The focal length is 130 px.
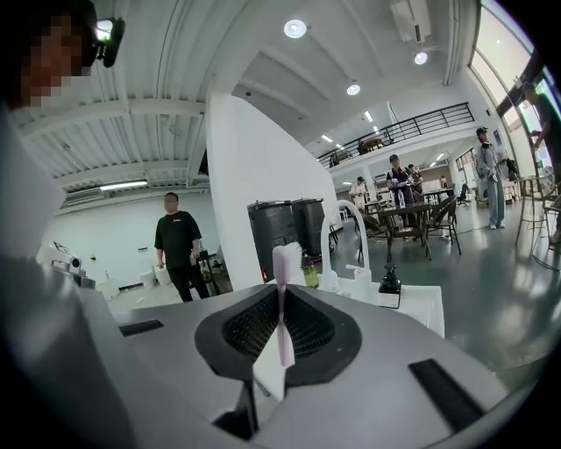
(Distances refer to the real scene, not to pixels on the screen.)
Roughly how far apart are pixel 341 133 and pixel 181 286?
6.71m

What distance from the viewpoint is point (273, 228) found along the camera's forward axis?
150.8cm

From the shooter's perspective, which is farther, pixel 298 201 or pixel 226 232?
pixel 298 201

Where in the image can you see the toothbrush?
(280, 273)

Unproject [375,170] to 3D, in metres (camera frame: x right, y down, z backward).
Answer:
(3.342, -1.739, -3.981)

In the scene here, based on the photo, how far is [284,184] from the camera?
224.3 centimetres

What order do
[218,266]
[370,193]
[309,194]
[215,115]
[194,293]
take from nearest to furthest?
[215,115] → [194,293] → [218,266] → [309,194] → [370,193]

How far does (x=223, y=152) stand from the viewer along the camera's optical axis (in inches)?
41.10

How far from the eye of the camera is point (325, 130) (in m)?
4.52

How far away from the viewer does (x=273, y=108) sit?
12.637 ft

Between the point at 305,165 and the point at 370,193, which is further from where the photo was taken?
the point at 370,193

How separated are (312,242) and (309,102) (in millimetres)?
4928

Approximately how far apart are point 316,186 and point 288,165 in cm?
97.2

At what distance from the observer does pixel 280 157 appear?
2365mm

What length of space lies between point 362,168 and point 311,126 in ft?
8.80

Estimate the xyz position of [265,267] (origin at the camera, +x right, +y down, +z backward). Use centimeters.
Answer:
(-17.7, 51.1, -136.2)

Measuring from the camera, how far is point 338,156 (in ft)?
16.83

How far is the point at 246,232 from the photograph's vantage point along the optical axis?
1.12m
